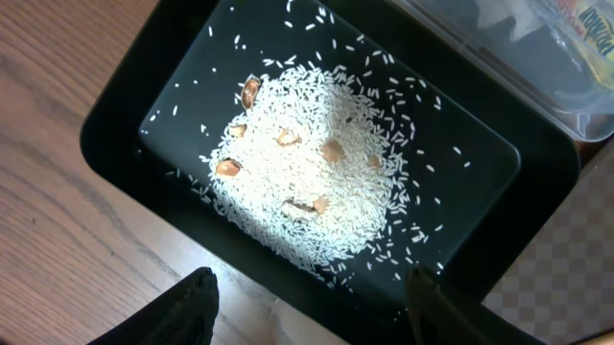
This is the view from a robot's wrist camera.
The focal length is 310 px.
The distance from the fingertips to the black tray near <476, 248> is 0.184 metres.
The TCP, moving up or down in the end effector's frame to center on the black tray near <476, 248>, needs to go 0.079 metres down.
